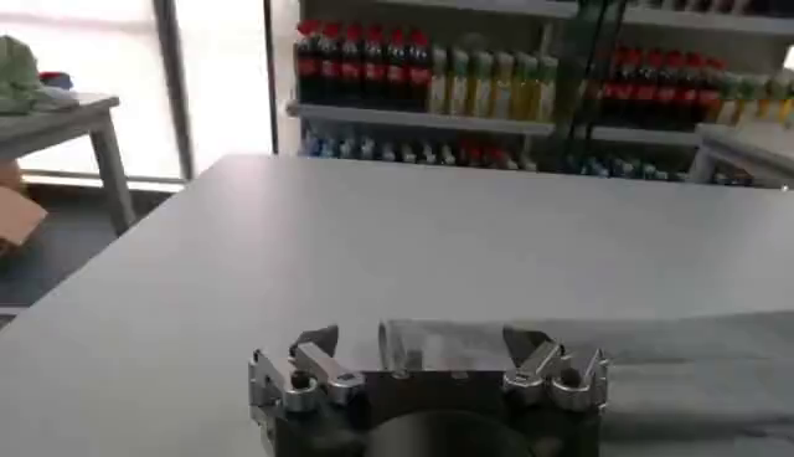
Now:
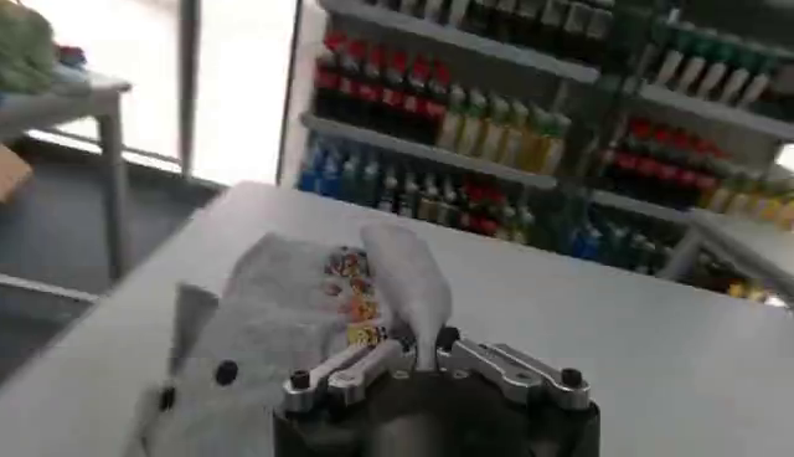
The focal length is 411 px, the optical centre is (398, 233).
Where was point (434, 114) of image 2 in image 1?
[420, 80]
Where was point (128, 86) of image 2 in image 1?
[116, 100]
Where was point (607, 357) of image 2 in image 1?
[618, 249]
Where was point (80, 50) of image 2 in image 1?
[66, 75]
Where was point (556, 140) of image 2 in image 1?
[546, 84]
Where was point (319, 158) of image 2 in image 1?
[314, 146]
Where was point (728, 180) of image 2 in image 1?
[734, 91]
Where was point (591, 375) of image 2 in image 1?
[602, 265]
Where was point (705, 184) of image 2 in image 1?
[709, 100]
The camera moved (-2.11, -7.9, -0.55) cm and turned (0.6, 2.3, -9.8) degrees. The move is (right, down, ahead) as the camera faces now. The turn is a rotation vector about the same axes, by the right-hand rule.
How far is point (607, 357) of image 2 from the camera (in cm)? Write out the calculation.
In image 1: (618, 249)
Lens distortion: small
Corrected for the turn = (618, 249) rotated by (-0.6, -2.3, 9.8) degrees = (591, 288)
Shift in y = 288 - 357 = -69 px
Pixels from centre = 288 - 233 = 55 px
Depth = (focal length × move down - pixels from centre × move ahead) / shift = (411 × (-7.9) - 55 × (-0.55)) / (-69) = (-3246.9 - (-30.25)) / (-69) = -3216.65 / (-69) = 46.6 cm
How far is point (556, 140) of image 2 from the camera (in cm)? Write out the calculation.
In image 1: (546, 84)
Lens distortion: small
Corrected for the turn = (546, 84) rotated by (-0.6, -2.3, 9.8) degrees = (550, 116)
Shift in y = 116 - 140 = -24 px
Pixels from centre = 116 - 233 = -117 px
Depth = (focal length × move down - pixels from centre × move ahead) / shift = (411 × (-7.9) - (-117) × (-0.55)) / (-24) = (-3246.9 - 64.35) / (-24) = -3311.25 / (-24) = 138.0 cm
